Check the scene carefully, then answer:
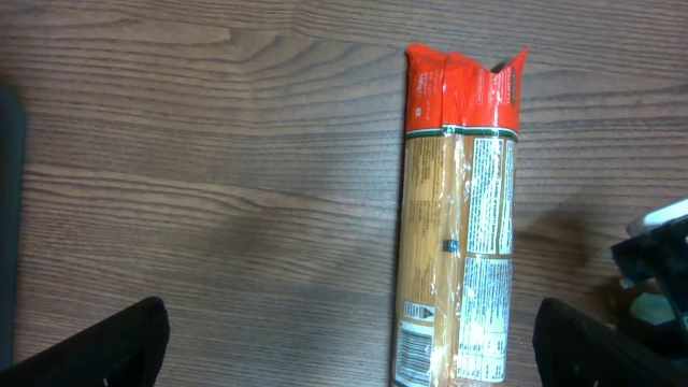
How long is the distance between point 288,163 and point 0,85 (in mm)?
236

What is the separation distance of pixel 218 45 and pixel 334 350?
0.845 ft

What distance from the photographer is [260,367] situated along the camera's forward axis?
0.895 feet

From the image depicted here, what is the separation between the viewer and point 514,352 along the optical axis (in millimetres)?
267

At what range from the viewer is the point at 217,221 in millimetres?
274

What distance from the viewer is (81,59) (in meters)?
0.275

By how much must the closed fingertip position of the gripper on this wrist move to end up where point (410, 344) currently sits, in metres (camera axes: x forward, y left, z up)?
(0.143, -0.045, -0.069)

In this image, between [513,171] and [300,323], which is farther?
[300,323]

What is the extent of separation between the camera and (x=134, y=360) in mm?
80

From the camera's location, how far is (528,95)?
0.899 ft

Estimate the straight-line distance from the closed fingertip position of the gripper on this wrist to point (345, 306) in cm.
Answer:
18.5

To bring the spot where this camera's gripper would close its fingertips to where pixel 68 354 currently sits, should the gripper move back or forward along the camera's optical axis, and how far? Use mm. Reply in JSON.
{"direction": "back", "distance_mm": 33}

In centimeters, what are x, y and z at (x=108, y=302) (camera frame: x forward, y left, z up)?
(27.4, 18.9, -8.6)

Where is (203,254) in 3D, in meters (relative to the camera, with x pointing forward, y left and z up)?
(0.274, 0.112, -0.047)

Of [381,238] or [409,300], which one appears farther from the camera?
[381,238]

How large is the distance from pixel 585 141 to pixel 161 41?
34.5 centimetres

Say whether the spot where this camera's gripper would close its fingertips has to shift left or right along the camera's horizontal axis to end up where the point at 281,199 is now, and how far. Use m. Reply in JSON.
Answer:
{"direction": "left", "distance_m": 0.050}

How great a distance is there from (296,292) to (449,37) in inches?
9.25

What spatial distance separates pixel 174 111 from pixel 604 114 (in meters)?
0.341

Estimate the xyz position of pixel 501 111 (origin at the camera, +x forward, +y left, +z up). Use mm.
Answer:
(233, -104, 56)

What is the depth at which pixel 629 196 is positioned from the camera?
273 mm

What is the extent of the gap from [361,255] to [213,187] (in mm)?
128

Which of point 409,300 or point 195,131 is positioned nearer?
point 409,300

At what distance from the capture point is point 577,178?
10.76 inches

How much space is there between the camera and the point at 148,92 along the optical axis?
0.902ft
